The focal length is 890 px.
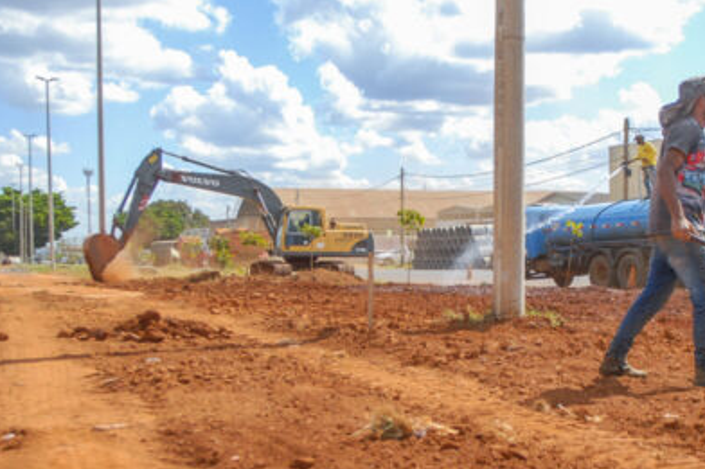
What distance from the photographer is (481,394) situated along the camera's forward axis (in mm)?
6425

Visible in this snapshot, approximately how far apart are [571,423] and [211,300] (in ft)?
38.3

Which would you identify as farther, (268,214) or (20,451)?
(268,214)

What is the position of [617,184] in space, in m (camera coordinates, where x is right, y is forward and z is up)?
(18.70, 61.70, 3.58)

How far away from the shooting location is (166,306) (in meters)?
15.8

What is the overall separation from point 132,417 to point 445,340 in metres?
4.06

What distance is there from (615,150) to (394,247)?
20.3 m

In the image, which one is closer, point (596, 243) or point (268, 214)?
point (596, 243)

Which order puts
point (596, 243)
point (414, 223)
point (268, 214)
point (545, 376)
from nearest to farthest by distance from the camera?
1. point (545, 376)
2. point (596, 243)
3. point (268, 214)
4. point (414, 223)

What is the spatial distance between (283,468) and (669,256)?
3.35 meters

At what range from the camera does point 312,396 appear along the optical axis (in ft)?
20.6

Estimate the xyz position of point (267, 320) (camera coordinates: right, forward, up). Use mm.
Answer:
(-1157, 12409, -1199)

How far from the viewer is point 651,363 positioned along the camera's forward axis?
7.31 m

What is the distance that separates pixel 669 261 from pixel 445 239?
126 ft

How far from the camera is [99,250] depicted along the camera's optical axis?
23.9 m

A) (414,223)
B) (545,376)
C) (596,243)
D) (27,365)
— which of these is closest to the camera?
(545,376)

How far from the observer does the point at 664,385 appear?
6.36 m

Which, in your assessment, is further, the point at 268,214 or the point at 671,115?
the point at 268,214

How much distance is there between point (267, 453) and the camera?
184 inches

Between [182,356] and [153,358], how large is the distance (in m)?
0.27

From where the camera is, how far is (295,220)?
2808cm

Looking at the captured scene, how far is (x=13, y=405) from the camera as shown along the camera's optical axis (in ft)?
20.8

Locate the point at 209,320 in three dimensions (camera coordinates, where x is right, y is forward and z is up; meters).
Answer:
(-1.97, 12.68, -1.22)
